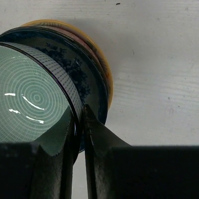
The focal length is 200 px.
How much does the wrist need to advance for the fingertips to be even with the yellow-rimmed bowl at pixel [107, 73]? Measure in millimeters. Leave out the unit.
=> 34
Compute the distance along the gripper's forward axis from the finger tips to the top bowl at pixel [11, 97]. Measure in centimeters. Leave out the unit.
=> 1.8
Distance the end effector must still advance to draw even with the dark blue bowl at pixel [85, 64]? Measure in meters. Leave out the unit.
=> 0.023
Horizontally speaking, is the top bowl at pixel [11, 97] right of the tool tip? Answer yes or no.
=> No.
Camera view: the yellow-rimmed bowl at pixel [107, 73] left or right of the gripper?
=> right
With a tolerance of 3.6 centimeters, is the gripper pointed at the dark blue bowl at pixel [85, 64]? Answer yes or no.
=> Yes.
